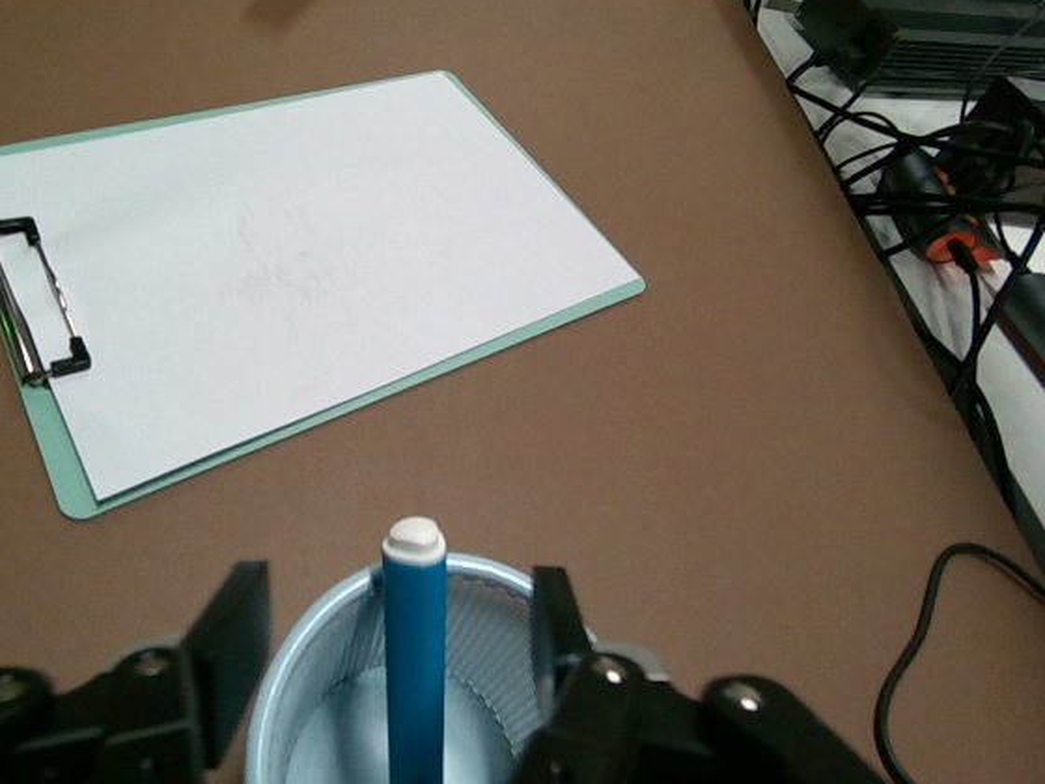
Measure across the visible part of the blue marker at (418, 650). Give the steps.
Real span ≈ 1.4 cm
Edge pixels: (385, 650), (445, 650)
Apparent span = 445 - 385 = 60 px
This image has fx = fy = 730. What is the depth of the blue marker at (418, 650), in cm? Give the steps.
Distance = focal length × real span / apparent span = 730 × 1.4 / 60 = 17.0 cm
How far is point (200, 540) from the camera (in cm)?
27.3
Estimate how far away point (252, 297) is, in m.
0.347
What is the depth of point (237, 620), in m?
0.134
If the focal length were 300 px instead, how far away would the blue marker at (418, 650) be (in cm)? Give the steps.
Distance = focal length × real span / apparent span = 300 × 1.4 / 60 = 7.0 cm
